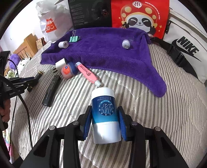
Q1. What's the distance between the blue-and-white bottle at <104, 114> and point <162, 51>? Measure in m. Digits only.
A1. 0.300

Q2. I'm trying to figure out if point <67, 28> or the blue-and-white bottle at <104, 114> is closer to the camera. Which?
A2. blue-and-white bottle at <104, 114>

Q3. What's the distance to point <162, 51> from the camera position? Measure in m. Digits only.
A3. 0.217

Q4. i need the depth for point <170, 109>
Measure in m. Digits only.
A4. 0.112

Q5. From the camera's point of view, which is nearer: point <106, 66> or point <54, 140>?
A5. point <54, 140>

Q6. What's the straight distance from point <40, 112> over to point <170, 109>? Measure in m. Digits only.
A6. 0.274

